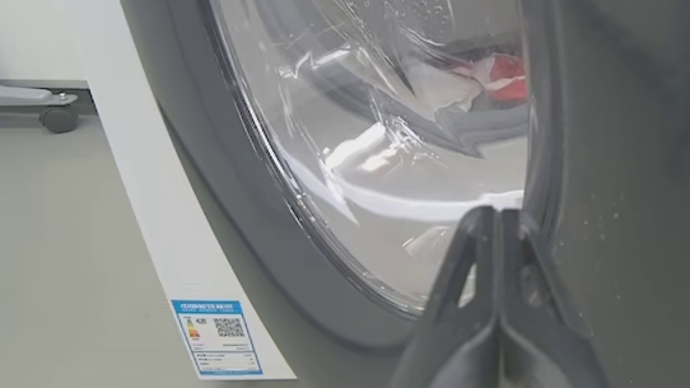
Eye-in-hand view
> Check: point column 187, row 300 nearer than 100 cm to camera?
yes
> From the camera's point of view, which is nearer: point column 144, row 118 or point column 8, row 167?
Point column 144, row 118, I think.
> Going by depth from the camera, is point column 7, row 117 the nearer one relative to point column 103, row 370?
no
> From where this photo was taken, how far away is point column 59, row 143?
Its depth is about 122.7 cm.
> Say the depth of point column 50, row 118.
Roughly 126.1 cm from the viewpoint.
